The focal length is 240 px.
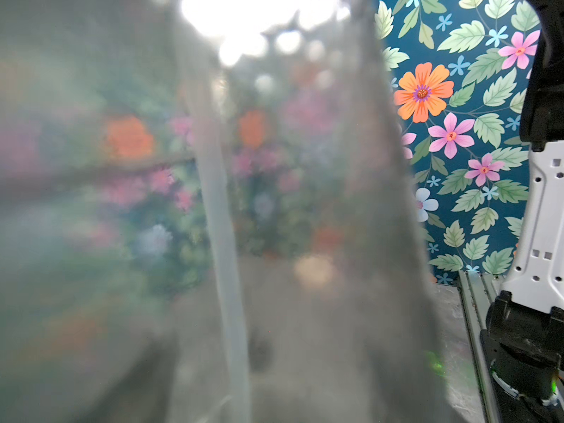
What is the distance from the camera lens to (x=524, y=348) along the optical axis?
0.305 m

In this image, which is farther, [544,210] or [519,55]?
[519,55]

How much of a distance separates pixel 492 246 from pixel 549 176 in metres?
0.391

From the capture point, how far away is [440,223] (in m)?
0.625

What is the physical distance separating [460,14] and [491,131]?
23.6 centimetres

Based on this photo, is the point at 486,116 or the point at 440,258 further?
the point at 440,258

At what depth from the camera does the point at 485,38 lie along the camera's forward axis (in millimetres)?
491

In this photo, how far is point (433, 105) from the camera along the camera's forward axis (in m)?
0.559

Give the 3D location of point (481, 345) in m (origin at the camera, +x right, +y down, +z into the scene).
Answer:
(0.369, 0.233, 0.442)

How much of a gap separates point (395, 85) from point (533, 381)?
56.3 cm

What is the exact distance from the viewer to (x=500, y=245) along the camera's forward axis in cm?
58.4

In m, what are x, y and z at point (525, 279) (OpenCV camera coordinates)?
(0.307, 0.080, 0.303)

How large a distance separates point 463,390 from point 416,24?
67.6 centimetres

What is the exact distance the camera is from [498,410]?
350 mm

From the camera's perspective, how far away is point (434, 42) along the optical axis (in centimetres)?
52.6

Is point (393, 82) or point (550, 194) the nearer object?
point (550, 194)

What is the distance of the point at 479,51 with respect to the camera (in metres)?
0.501
